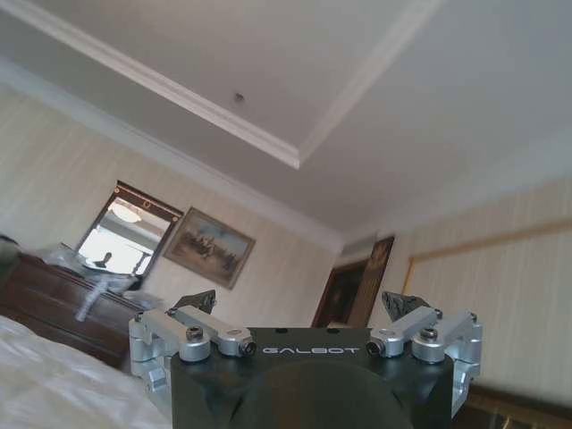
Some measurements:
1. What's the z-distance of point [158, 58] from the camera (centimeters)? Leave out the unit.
279.6
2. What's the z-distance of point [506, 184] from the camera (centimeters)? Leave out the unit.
208.6
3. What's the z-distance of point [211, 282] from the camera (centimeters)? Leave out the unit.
369.3
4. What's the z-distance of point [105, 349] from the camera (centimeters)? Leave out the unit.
284.6
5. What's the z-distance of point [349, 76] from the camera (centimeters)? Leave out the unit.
220.9
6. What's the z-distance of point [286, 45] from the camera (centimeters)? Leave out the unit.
218.8
